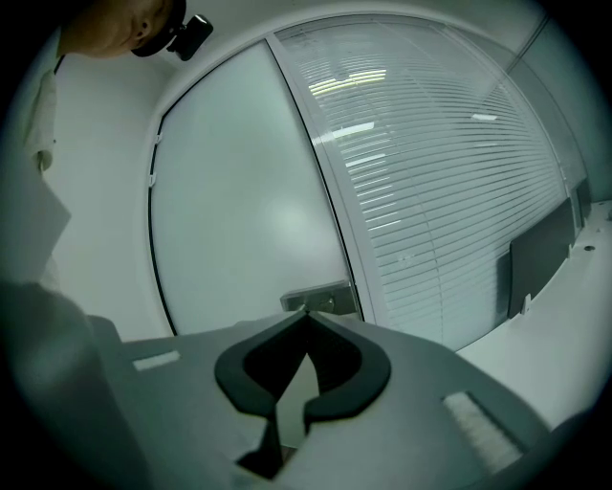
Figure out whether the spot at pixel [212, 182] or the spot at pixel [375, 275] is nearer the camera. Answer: The spot at pixel [375, 275]
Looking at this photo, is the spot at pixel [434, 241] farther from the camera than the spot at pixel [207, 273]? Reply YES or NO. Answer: NO
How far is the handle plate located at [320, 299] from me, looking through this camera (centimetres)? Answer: 32.0 cm
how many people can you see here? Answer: there's one person, only partly in view.
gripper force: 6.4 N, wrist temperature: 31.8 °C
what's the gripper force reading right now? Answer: the gripper force is 6.4 N.
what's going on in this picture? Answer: it's a fisheye view over a gripper in an office-like room, with a frosted door, a window with blinds and part of a person at the edge.
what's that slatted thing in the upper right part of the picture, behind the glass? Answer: those are horizontal window blinds.
